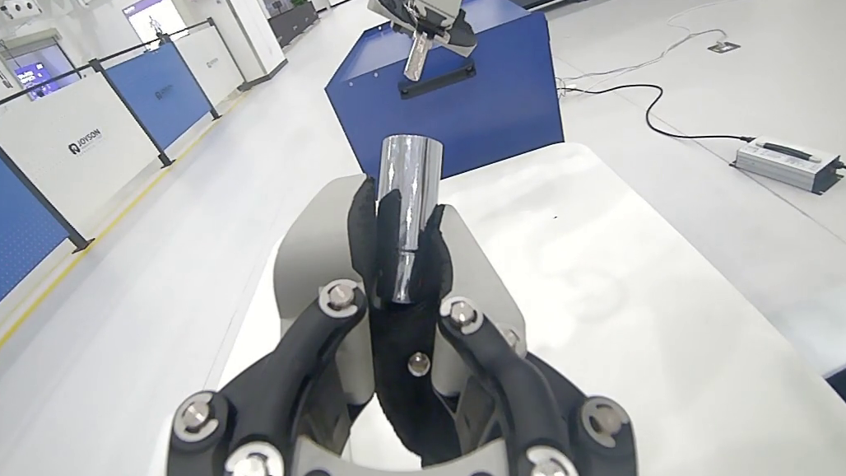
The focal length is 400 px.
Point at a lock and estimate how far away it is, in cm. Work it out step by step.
Location: (410, 221)
Edges: (395, 301), (414, 135)
Size in the image = √((414 - 395)² + (301 - 135)²) = 167 px
Actual size ≈ 5.0 cm
Distance from the camera = focal length · actual size / size in the image = 400 · 5.0 / 167 = 12.0 cm
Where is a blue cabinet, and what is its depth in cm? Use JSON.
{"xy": [457, 91], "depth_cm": 71.2}
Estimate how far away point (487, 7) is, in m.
0.883
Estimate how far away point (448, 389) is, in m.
0.090
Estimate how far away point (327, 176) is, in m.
2.434
